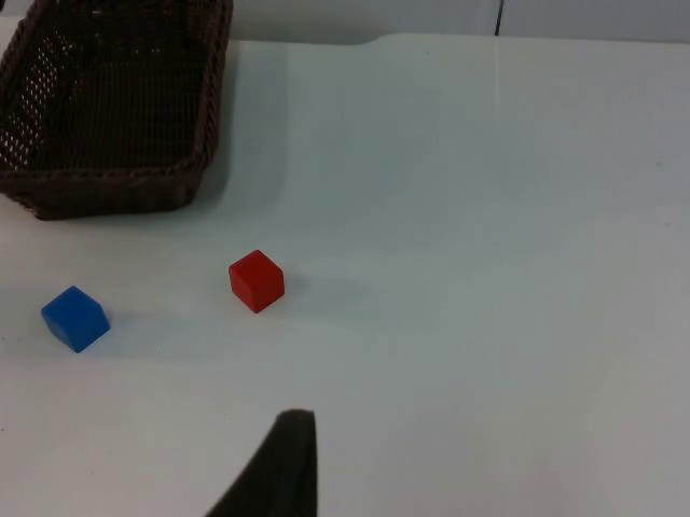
Question: Is the separation between the surface at x=495, y=158 and the camera under 110 centimeters? Yes or no?
Answer: Yes.

Question: Is the separation between the surface at x=587, y=28 and the camera under 200 centimeters? Yes or no?
Answer: Yes.

Question: Is the separation between the surface at x=396, y=499 and the camera under 92 centimeters? Yes or no?
Answer: Yes.

Question: Is the separation between the surface at x=40, y=140 and the camera under 30 centimeters? Yes or no?
Answer: No.

Question: Is the separation between the surface at x=35, y=56 and the camera under 100 centimeters? Yes or no?
Answer: Yes.

Question: Is the separation between the surface at x=240, y=498 and the camera under 10 centimeters? Yes or no?
Answer: Yes.

